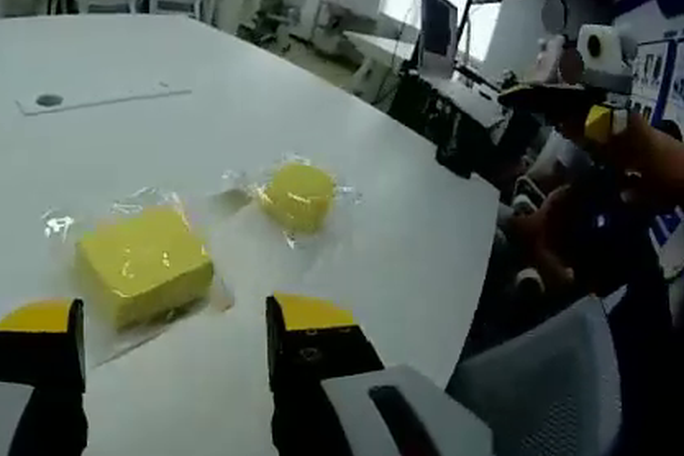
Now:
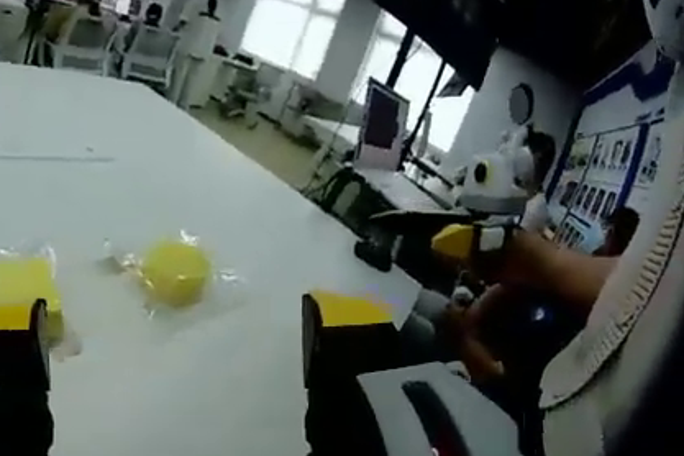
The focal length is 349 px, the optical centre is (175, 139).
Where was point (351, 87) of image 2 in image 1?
[380, 1]
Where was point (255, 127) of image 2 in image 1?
[288, 49]
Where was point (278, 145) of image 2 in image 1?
[316, 64]
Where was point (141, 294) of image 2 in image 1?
[275, 223]
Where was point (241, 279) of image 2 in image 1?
[356, 195]
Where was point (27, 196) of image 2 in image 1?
[117, 141]
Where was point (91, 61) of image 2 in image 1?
[117, 7]
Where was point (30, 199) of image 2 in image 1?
[122, 143]
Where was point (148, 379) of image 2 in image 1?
hidden
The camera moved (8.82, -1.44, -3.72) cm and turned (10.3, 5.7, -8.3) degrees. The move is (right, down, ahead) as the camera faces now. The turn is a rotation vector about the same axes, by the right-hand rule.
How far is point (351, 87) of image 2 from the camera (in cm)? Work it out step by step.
Match in image 1: (380, 1)
Lens distortion: too large to triangulate
Estimated depth: about 453.6 cm
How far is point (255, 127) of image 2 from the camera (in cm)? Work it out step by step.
Match in image 1: (288, 49)
Lens distortion: too large to triangulate
Estimated depth: about 483.4 cm
